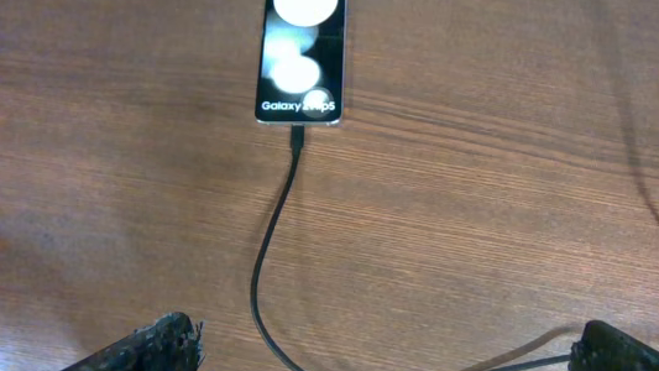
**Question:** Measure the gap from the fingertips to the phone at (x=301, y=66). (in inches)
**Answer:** 11.5

